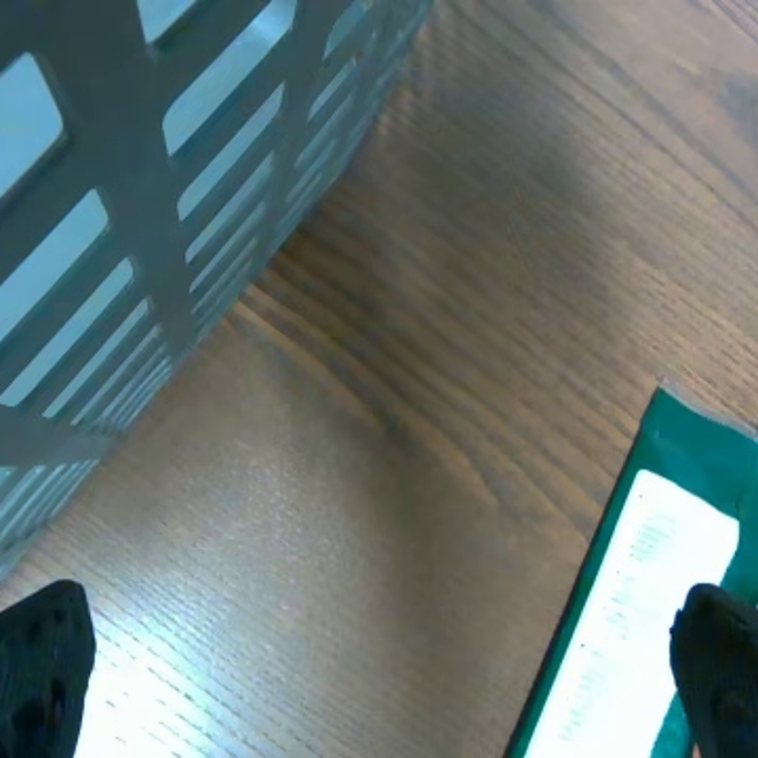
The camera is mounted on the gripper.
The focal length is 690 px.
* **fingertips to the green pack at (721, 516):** 260 mm.
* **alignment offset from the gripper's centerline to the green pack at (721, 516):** Right by 153 mm and down by 116 mm.
